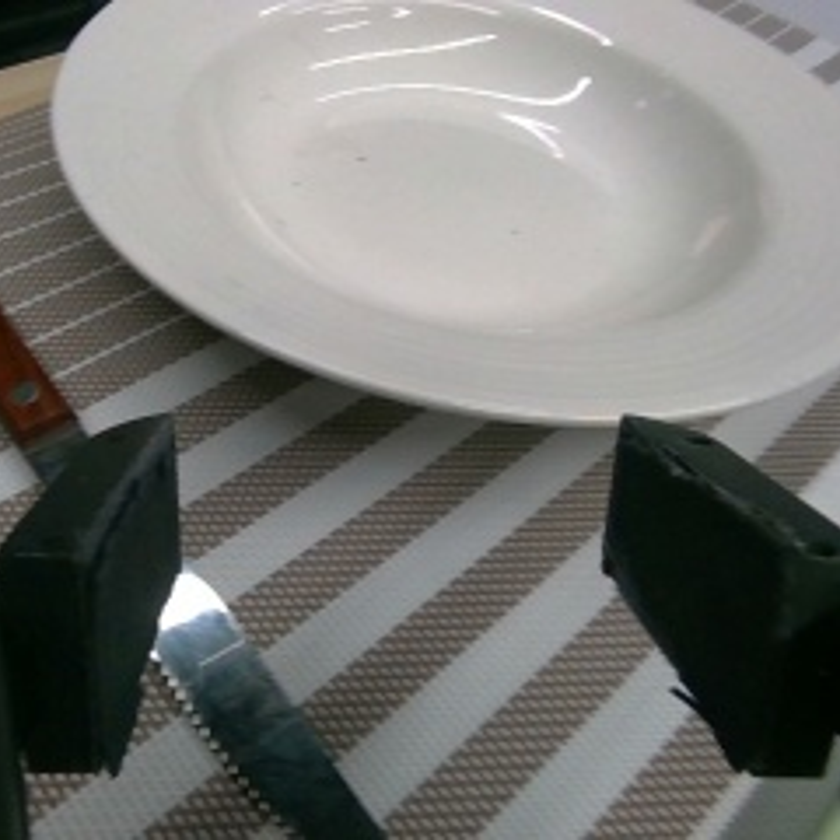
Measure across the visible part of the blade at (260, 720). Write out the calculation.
True size: about 1.4 cm
Edge pixels: (217, 752), (288, 701)
Apparent size = sqrt((288 - 217)^2 + (752 - 701)^2) = 87 px
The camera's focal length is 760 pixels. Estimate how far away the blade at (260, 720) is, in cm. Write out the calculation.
Distance = focal length * true size / apparent size = 760 * 1.4 / 87 = 12.2 cm
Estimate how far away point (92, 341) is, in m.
0.178
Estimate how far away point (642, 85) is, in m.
0.227
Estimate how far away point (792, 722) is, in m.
0.069
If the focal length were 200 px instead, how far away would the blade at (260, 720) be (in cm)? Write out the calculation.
Distance = focal length * true size / apparent size = 200 * 1.4 / 87 = 3.2 cm
